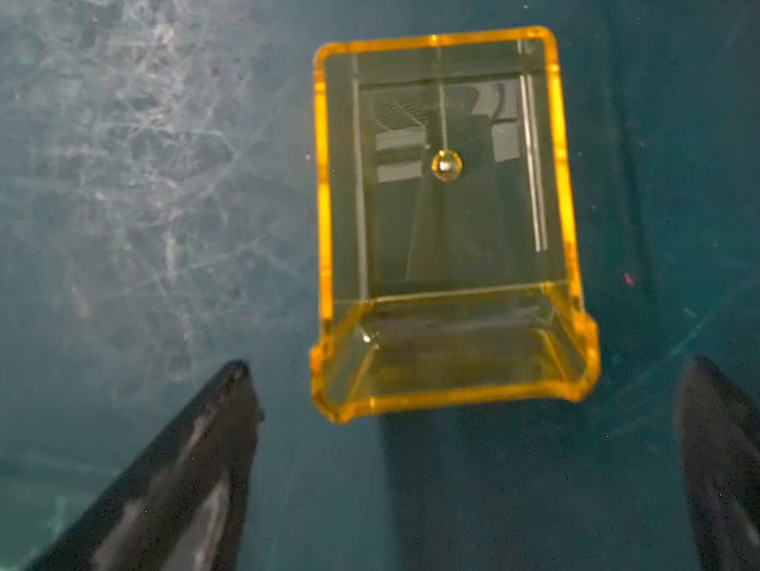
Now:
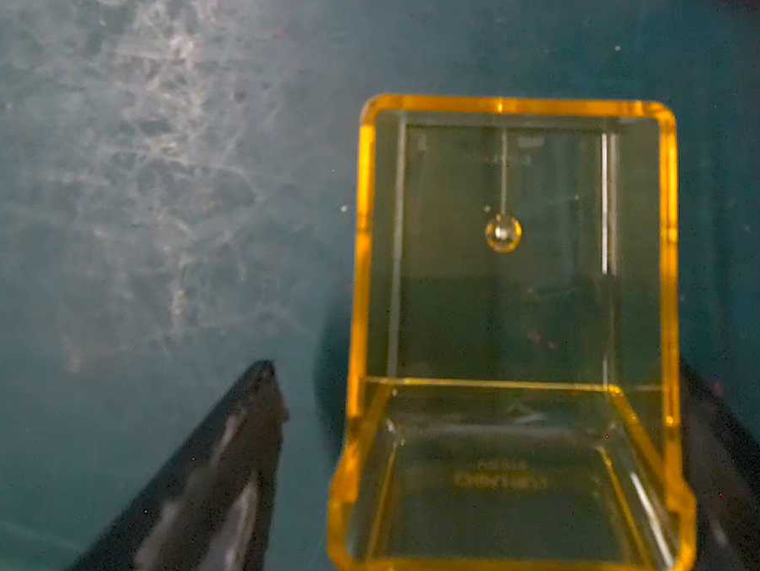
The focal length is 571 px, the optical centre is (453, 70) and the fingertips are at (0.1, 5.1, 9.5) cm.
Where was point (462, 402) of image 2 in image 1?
[414, 303]
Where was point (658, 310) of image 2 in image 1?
[560, 198]
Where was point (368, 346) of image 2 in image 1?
[334, 262]
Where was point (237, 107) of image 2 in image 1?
[213, 80]
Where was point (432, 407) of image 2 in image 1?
[390, 308]
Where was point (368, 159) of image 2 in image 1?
[323, 102]
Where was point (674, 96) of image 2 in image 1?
[571, 39]
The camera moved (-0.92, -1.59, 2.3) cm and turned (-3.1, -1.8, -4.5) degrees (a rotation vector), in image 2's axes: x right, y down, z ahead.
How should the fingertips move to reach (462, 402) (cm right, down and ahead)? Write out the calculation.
Match in image 1: (414, 303)
Lens distortion: small
Corrected for the turn = (414, 303) rotated by (3.1, 1.8, 4.5) degrees = (416, 264)
Disparity in y = 264 - 402 = -138 px
Pixels from centre = 264 - 70 = 194 px
Depth = (focal length × move down - pixels from centre × move ahead) / disparity = (571 × (-1.59) - 194 × 2.3) / (-138) = (-907.89 - 446.2) / (-138) = -1354.09 / (-138) = 9.8 cm
Right of the camera ≈ 0.1 cm
Down from the camera ≈ 5.3 cm
From the fingertips = (right, down, depth) - fingertips = (0.1, 5.3, 9.8) - (0.1, 5.1, 9.5) = (0.0, 0.2, 0.3) cm
Between the fingers? yes
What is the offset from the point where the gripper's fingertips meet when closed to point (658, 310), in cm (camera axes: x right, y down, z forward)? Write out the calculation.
Match in image 1: (560, 198)
Lens distortion: small
Corrected for the turn = (560, 198) rotated by (3.1, 1.8, 4.5) degrees = (568, 175)
Disparity in y = 175 - 310 = -135 px
Pixels from centre = 175 - 70 = 105 px
Depth = (focal length × move down - pixels from centre × move ahead) / disparity = (571 × (-1.59) - 105 × 2.3) / (-135) = (-907.89 - 241.5) / (-135) = -1149.39 / (-135) = 8.5 cm
Right of the camera ≈ 3.1 cm
Down from the camera ≈ 3.3 cm
From the fingertips = (right, down, depth) - fingertips = (3.1, 3.3, 8.5) - (0.1, 5.1, 9.5) = (3.0, -1.8, -1.0) cm
Between the fingers? no
